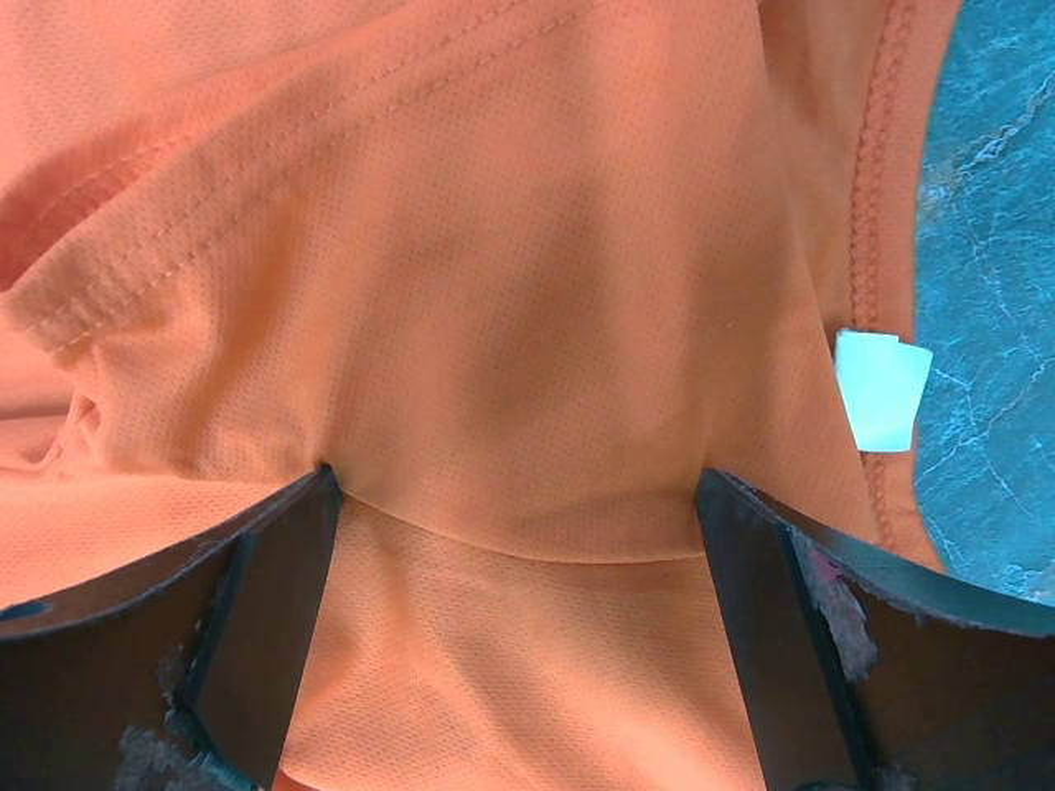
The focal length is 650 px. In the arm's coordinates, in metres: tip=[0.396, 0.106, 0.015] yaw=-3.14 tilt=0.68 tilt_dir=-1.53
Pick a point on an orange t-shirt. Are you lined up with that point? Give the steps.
Orange t-shirt: pixel (521, 262)
Where the gripper would land, going straight down: (516, 487)
Error right in the picture ≈ 0.001 m
Error up in the picture ≈ 0.051 m
Picture right, in the arm's axes = (cos(yaw), sin(yaw)) = (cos(-3.14), sin(-3.14)) = (-1.000, -0.002)
Picture up, in the arm's axes = (-sin(yaw), cos(yaw)) = (0.002, -1.000)
Move = error right * picture right + error up * picture up = 0.001 * (-1.000, -0.002) + 0.051 * (0.002, -1.000) = (-0.001, -0.051) m
New position = tip + move = (0.396, 0.106) + (-0.001, -0.051) = (0.395, 0.055) m
Length of the move = sqrt((-0.001)^2 + (-0.051)^2) = 0.051 m
Lined up (within 0.02 m)? 0.051 >= 0.02, so no
